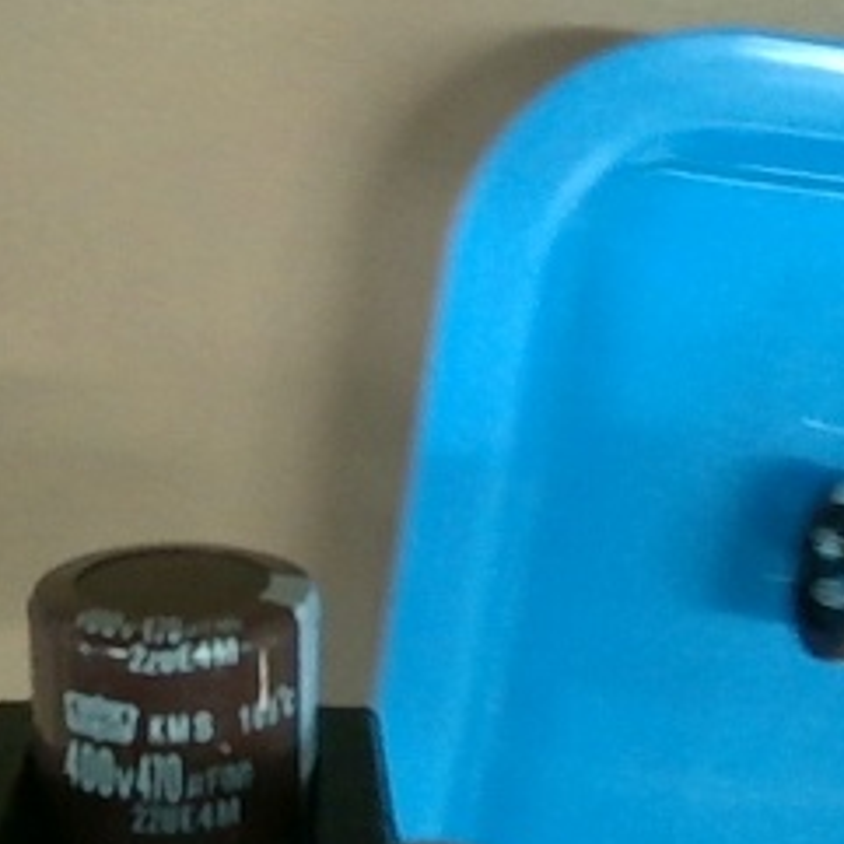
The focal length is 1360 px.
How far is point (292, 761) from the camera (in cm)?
13.6
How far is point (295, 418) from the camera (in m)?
0.234
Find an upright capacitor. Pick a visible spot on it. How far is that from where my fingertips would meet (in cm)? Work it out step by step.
Where the fingertips would meet: at (178, 829), depth ≈ 16.4 cm
Upright capacitor: at (176, 807), depth ≈ 12.9 cm
Ahead = object depth − fingertip depth = 12.9 − 16.4 = -3.5 cm
Right of the fingertips ≈ 0.2 cm
Down from the fingertips ≈ -1.6 cm
Total distance = √(ahead² + right² + down²) = √((-3.5)² + 0.2² + (-1.6)²) = 3.9 cm
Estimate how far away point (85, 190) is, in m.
0.226
